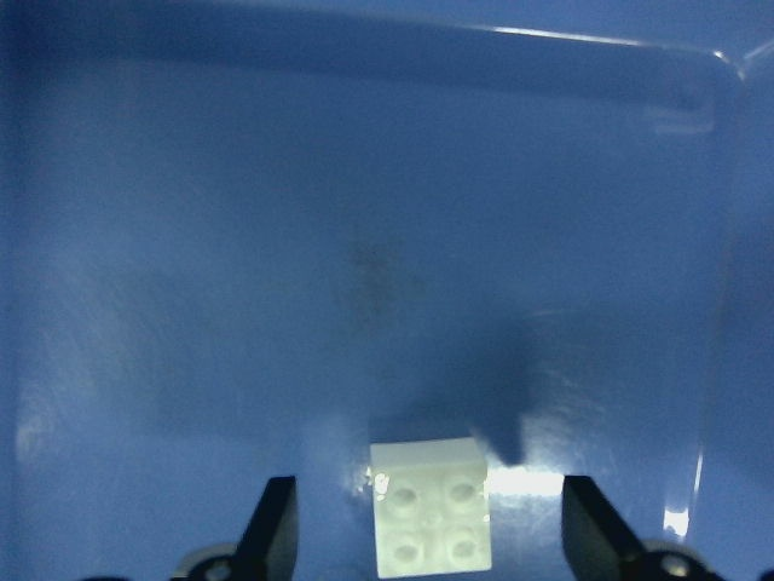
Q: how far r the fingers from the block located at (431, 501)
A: About 0.5 cm from the block located at (431, 501).
